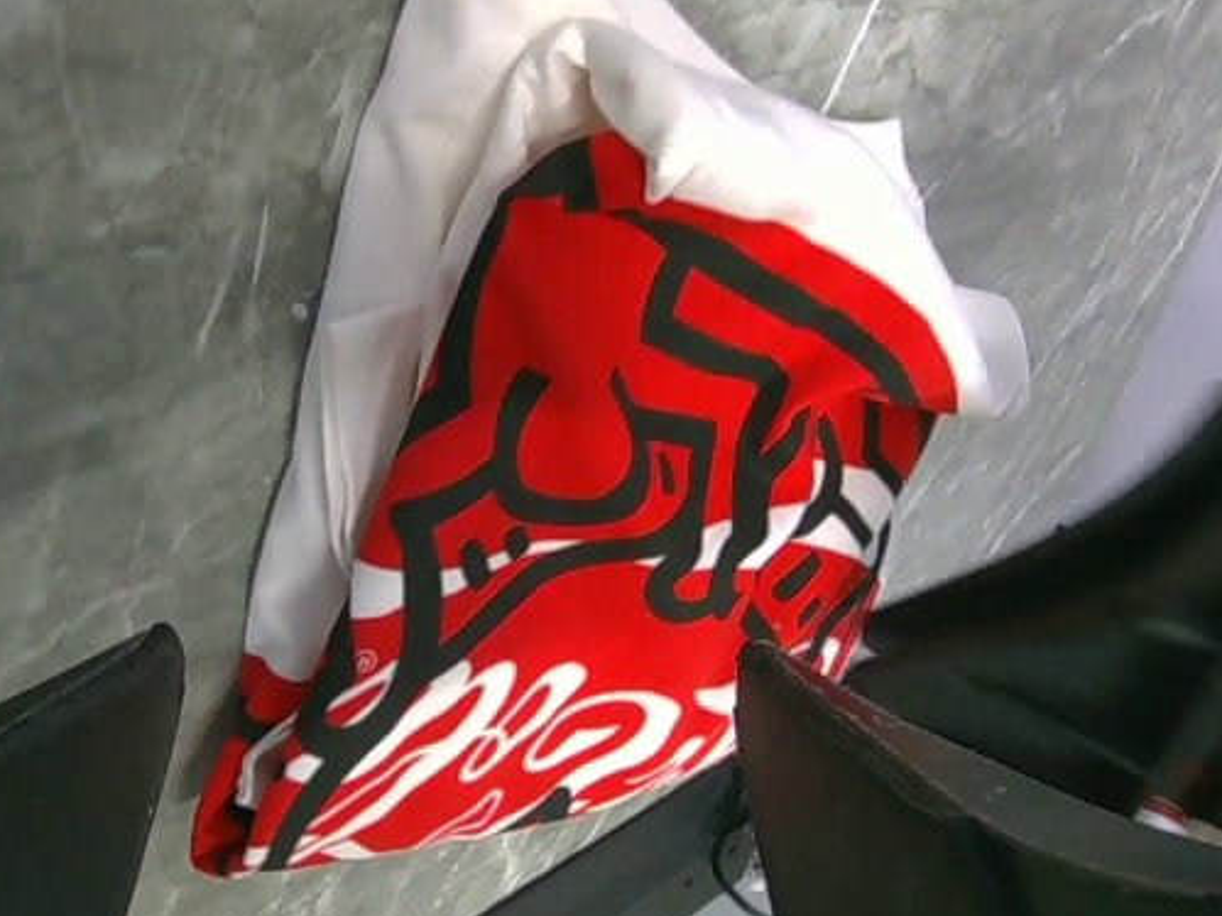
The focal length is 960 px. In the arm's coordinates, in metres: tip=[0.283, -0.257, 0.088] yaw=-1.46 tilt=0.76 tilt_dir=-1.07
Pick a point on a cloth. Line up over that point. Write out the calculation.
Cloth: pixel (647, 336)
Where the gripper would land: (220, 467)
Offset right in the image: about 0.075 m
Offset up in the image: about 0.023 m
Image right, in the arm's axes = (cos(yaw), sin(yaw)) = (cos(-1.46), sin(-1.46)) = (0.111, -0.994)
Image up, in the arm's axes = (-sin(yaw), cos(yaw)) = (0.994, 0.111)
Move = offset right * image right + offset up * image up = 0.075 * (0.111, -0.994) + 0.023 * (0.994, 0.111) = (0.031, -0.072) m
New position = tip + move = (0.283, -0.257) + (0.031, -0.072) = (0.314, -0.329) m
Length of the move = sqrt(0.031^2 + (-0.072)^2) = 0.078 m
Lined up to begin with (within 0.02 m)? 0.078 >= 0.02, so no
